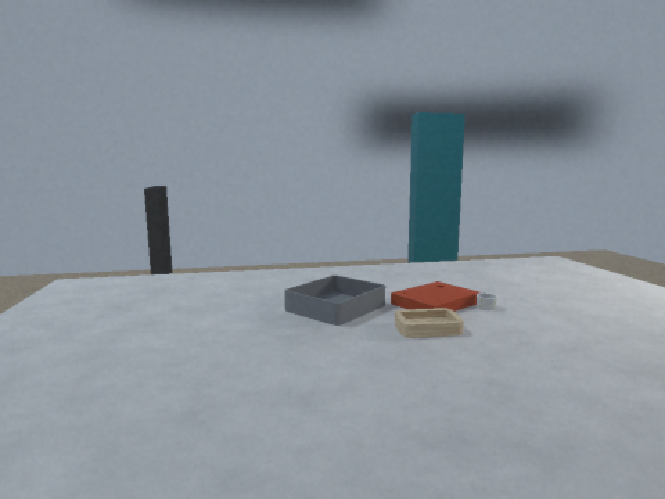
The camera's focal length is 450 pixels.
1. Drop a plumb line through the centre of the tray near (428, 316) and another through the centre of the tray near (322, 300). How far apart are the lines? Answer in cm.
16
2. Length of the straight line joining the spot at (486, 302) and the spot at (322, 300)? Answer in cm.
27
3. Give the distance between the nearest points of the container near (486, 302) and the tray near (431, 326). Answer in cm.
8
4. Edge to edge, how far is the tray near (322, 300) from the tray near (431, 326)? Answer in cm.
6
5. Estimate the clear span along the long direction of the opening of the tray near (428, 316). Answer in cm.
7
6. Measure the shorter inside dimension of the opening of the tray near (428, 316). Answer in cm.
5
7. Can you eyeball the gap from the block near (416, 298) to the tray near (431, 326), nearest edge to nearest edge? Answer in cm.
1
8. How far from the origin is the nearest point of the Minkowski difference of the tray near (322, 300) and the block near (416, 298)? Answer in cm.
1
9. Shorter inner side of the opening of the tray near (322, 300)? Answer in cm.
11
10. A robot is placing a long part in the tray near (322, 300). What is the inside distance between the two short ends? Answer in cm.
12
